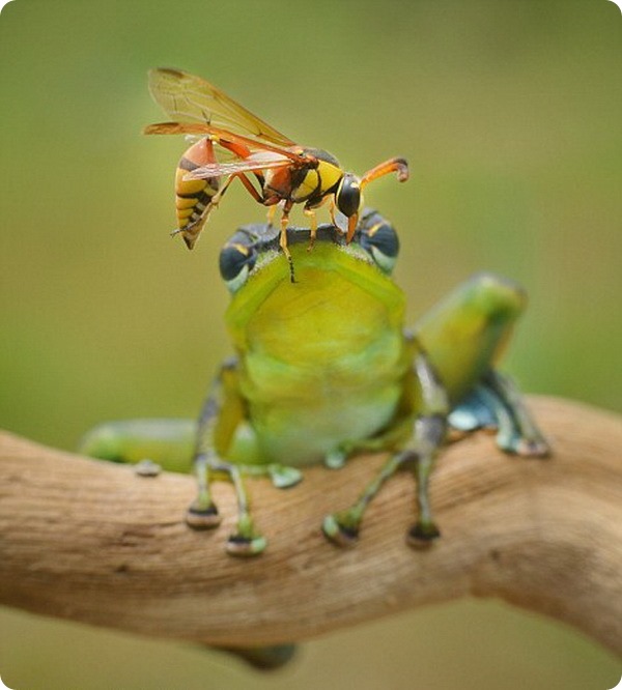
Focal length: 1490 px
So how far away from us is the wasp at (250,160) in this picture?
It's about 14.3 cm away.

